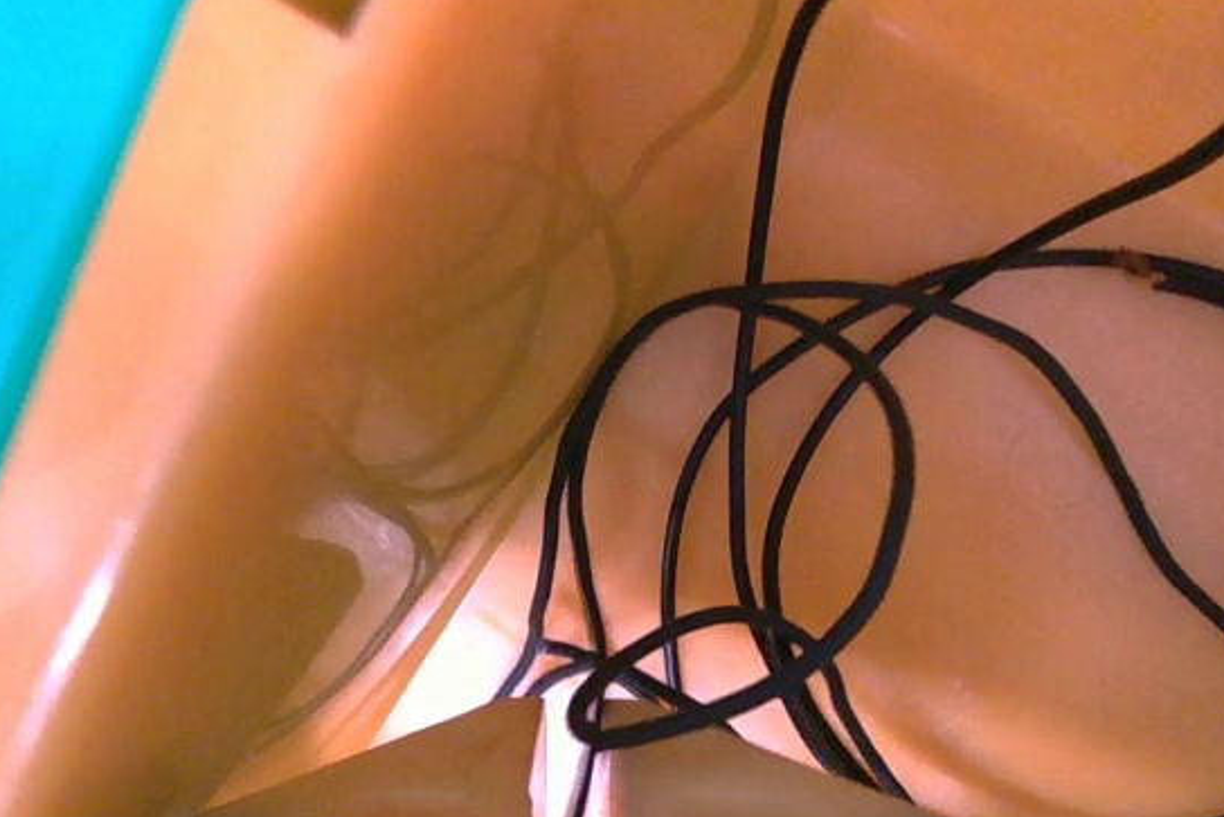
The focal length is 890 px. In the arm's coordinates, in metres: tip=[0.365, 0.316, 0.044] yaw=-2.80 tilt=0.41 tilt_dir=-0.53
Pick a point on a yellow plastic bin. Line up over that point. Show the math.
Yellow plastic bin: at (316, 336)
Going straight down, the gripper lands at: (624, 657)
Gap right in the image ≈ 0.000 m
Gap up in the image ≈ 0.045 m
Image right, in the arm's axes = (cos(yaw), sin(yaw)) = (cos(-2.80), sin(-2.80)) = (-0.942, -0.335)
Image up, in the arm's axes = (-sin(yaw), cos(yaw)) = (0.335, -0.942)
Move = gap right * image right + gap up * image up = 0.000 * (-0.942, -0.335) + 0.045 * (0.335, -0.942) = (0.015, -0.042) m
Goal = tip + move = (0.365, 0.316) + (0.015, -0.042) = (0.380, 0.274) m
Length of the move = sqrt(0.015^2 + (-0.042)^2) = 0.045 m
Lined up to begin with (within 0.02 m)? 0.045 >= 0.02, so no
